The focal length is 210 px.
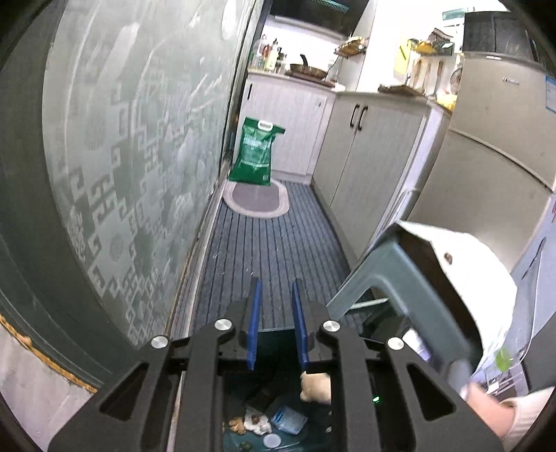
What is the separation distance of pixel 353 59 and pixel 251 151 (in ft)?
3.617

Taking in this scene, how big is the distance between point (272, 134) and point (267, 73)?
412mm

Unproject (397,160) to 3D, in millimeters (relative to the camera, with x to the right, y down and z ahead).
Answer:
(419, -241, 625)

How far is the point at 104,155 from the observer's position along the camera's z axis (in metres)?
0.129

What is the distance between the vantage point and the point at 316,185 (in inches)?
56.31

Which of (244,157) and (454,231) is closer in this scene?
(454,231)

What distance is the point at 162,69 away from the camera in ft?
0.573

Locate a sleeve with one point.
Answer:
(521, 421)

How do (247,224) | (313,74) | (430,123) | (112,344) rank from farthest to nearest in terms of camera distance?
(313,74) > (247,224) > (430,123) > (112,344)

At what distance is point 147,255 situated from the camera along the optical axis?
0.264 meters

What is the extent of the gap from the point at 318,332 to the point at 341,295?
1.091ft

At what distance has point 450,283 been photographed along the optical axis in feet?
0.594

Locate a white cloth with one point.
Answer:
[469,264]

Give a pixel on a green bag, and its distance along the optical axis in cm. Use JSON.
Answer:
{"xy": [256, 153], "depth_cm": 127.2}

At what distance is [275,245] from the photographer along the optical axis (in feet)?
2.967

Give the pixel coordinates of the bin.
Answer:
(256, 422)

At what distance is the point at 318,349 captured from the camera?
0.229 ft

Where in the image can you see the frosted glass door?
(121, 156)

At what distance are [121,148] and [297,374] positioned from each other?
515 millimetres

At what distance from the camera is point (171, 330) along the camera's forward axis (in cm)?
38.4

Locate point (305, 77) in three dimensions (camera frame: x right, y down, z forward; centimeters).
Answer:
(19.5, -99.4, 111.6)

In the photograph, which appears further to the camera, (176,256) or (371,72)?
(371,72)

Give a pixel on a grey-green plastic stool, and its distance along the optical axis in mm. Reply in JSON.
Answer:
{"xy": [399, 278], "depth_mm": 262}
